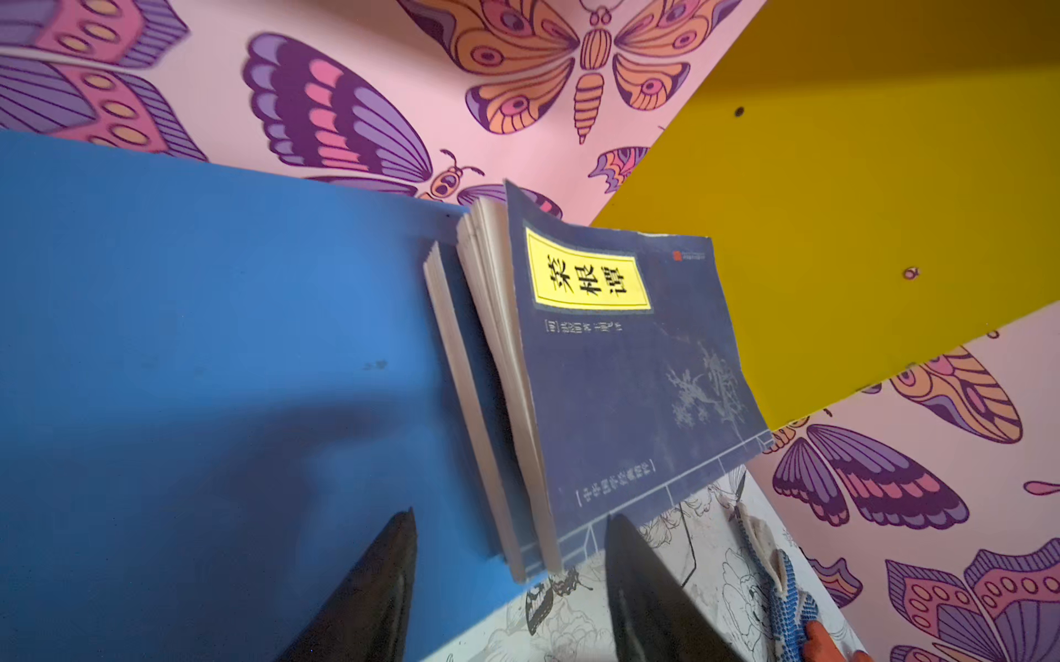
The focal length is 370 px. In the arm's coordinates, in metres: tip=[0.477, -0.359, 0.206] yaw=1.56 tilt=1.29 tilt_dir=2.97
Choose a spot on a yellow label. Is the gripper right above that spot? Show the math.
Yellow label: at (579, 279)
Where the gripper would land: (438, 579)
Offset right in the image ≈ 0.035 m
Offset up in the image ≈ 0.107 m
Image right, in the arm's axes = (cos(yaw), sin(yaw)) = (cos(1.56), sin(1.56)) = (0.011, 1.000)
Image up, in the arm's axes = (-sin(yaw), cos(yaw)) = (-1.000, 0.011)
Move = offset right × image right + offset up × image up = 0.035 × (0.011, 1.000) + 0.107 × (-1.000, 0.011) = (-0.107, 0.036) m
New position = tip + move = (0.477, -0.359) + (-0.107, 0.036) = (0.370, -0.323) m
Length of the move = √((-0.107)² + 0.036²) = 0.113 m
Lined up (within 0.02 m)? 0.113 ≥ 0.02, so no
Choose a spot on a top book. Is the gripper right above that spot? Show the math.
Top book: at (635, 417)
Where the gripper would land: (438, 579)
Offset right in the image ≈ 0.069 m
Offset up in the image ≈ 0.057 m
Image right, in the arm's axes = (cos(yaw), sin(yaw)) = (cos(1.56), sin(1.56)) = (0.011, 1.000)
Image up, in the arm's axes = (-sin(yaw), cos(yaw)) = (-1.000, 0.011)
Move = offset right × image right + offset up × image up = 0.069 × (0.011, 1.000) + 0.057 × (-1.000, 0.011) = (-0.056, 0.070) m
New position = tip + move = (0.477, -0.359) + (-0.056, 0.070) = (0.421, -0.289) m
Length of the move = √((-0.056)² + 0.070²) = 0.090 m
Lined up (within 0.02 m)? 0.090 ≥ 0.02, so no
